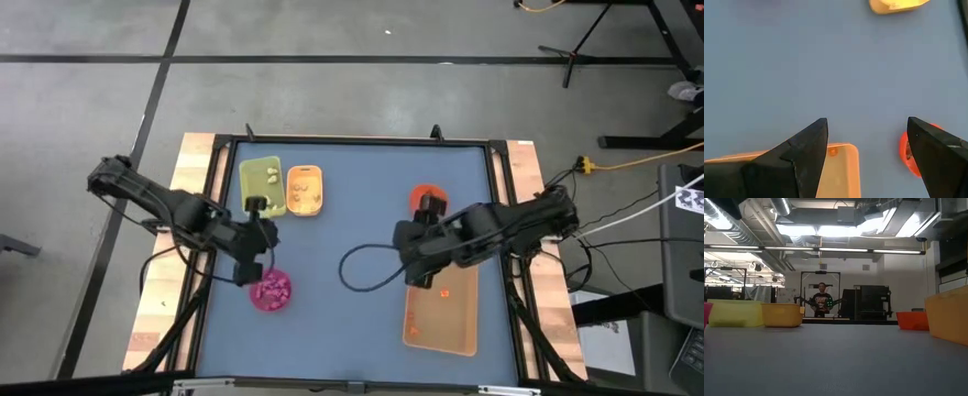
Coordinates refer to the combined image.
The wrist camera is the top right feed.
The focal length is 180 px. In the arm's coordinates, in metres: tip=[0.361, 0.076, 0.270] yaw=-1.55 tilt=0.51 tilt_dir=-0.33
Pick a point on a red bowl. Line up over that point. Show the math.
Red bowl: pixel (903, 151)
Spot straight below the gripper: (831, 122)
Error right in the picture ≈ 0.156 m
Error up in the picture ≈ -0.062 m
Picture right, in the arm's axes = (cos(yaw), sin(yaw)) = (cos(-1.55), sin(-1.55)) = (0.021, -1.000)
Picture up, in the arm's axes = (-sin(yaw), cos(yaw)) = (1.000, 0.021)
Move = error right · picture right + error up · picture up = 0.156 · (0.021, -1.000) + (-0.062) · (1.000, 0.021) = (-0.059, -0.157) m
Goal = tip + move = (0.361, 0.076) + (-0.059, -0.157) = (0.302, -0.081) m
Length of the move = √((-0.059)² + (-0.157)²) = 0.168 m
Lined up to begin with (within 0.02 m)? 0.168 ≥ 0.02, so no
